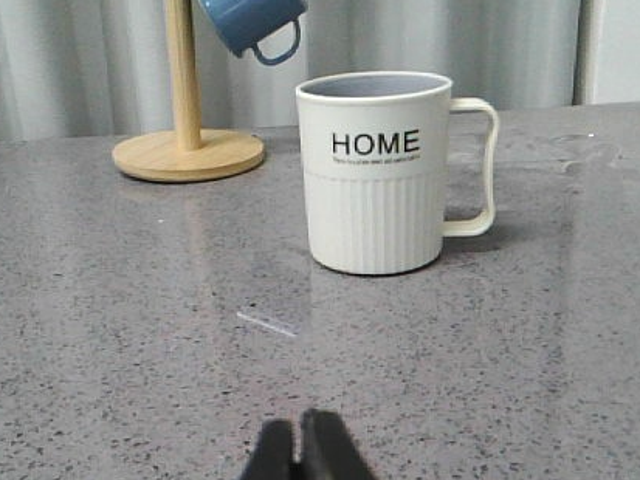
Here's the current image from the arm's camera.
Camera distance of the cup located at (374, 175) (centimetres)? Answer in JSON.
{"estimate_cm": 39}
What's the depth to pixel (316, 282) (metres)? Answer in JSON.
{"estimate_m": 0.41}
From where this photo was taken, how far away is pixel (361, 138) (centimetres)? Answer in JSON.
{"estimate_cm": 38}
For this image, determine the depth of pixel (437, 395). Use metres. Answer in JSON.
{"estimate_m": 0.30}
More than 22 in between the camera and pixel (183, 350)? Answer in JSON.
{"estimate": false}
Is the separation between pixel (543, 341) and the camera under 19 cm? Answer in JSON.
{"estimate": false}
